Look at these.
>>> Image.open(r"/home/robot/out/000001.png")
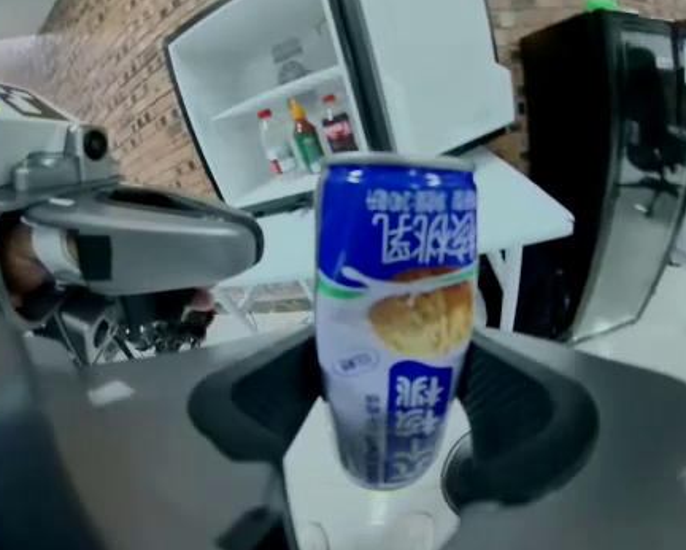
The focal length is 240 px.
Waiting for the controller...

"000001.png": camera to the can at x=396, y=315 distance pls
~67 mm.

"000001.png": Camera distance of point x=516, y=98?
~507 mm.

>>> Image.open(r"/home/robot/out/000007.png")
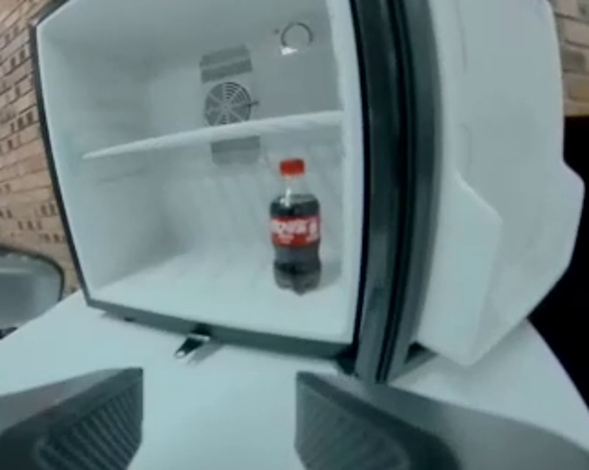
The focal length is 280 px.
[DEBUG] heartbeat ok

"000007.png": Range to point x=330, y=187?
~438 mm.

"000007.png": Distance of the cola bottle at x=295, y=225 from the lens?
~311 mm.

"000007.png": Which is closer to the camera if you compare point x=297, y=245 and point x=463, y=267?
Point x=463, y=267.

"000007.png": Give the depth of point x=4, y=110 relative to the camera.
~664 mm.

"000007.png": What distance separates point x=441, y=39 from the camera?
~165 mm.

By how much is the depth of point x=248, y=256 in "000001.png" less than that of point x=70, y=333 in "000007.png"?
220 mm.

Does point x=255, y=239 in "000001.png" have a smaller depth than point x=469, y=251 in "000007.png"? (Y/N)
Y.

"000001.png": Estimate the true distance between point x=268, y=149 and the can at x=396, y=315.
~550 mm.

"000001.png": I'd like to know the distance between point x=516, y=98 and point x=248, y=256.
~904 mm.

